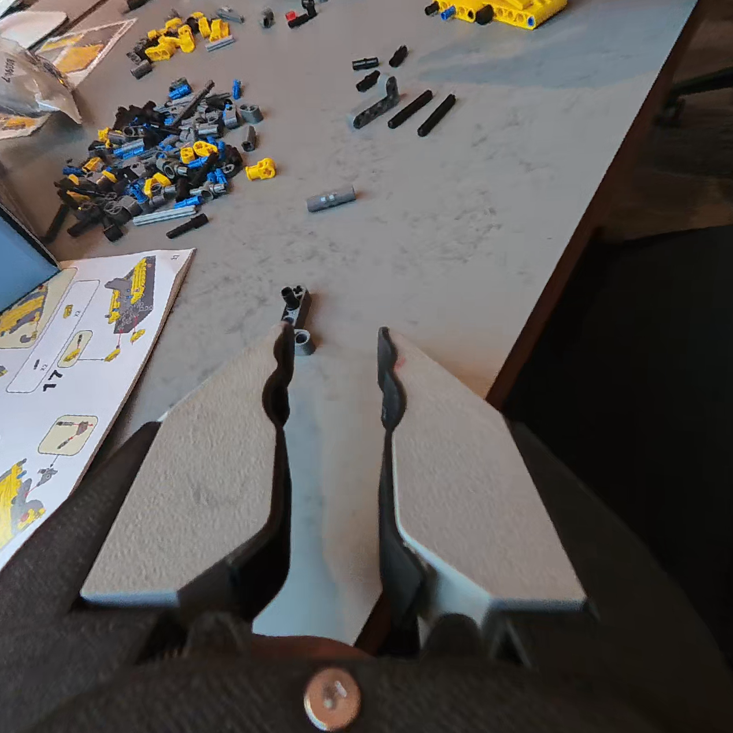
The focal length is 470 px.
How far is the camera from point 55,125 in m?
0.366

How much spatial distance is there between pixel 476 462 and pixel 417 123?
22.1cm

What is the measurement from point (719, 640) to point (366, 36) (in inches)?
15.13

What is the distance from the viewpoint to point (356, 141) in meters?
0.256

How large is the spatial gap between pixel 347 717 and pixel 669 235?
331 millimetres

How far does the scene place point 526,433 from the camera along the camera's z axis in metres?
0.093

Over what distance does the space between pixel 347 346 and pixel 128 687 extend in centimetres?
14.2

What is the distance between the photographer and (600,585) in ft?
0.219

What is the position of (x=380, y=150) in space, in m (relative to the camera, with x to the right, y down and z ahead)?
(0.006, -0.113, 0.246)

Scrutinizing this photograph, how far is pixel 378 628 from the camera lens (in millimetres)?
133

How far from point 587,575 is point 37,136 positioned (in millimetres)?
471

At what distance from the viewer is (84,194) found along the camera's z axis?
0.921ft

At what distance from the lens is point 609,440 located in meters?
0.249

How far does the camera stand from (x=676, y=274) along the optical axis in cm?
27.3

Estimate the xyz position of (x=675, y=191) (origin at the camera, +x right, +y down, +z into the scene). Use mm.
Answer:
(644, -369, 1030)

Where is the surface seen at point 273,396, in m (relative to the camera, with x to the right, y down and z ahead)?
(-0.021, 0.006, 0.102)

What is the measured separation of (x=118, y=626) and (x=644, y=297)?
0.294 meters

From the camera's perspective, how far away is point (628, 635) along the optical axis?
0.200ft
